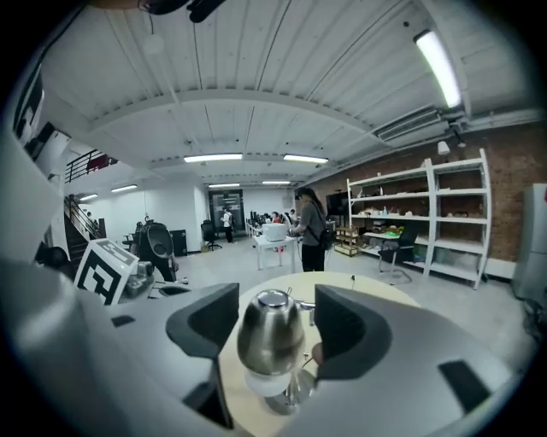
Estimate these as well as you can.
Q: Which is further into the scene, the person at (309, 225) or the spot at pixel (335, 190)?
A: The spot at pixel (335, 190)
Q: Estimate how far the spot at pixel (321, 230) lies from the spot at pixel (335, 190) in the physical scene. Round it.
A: ~3.1 m
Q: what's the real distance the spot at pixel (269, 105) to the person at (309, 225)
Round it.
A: ~1.7 m
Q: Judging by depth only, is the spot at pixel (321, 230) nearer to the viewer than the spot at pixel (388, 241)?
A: Yes
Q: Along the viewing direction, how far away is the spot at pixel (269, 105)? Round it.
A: ~1.4 m
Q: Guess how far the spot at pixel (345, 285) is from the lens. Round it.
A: ~0.7 m
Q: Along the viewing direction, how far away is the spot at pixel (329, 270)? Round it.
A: ~2.4 m
